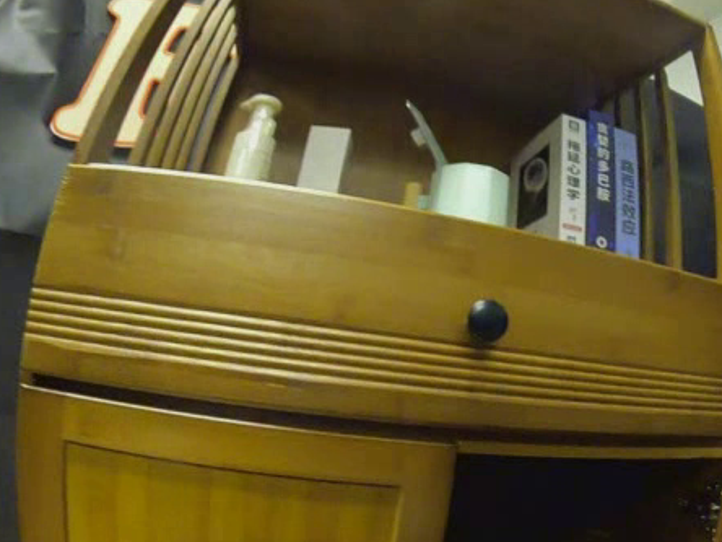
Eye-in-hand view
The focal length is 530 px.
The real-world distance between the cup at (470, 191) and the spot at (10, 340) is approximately 575 mm.
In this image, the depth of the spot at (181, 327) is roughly 276 mm.
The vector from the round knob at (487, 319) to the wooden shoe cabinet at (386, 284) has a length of 63 mm.
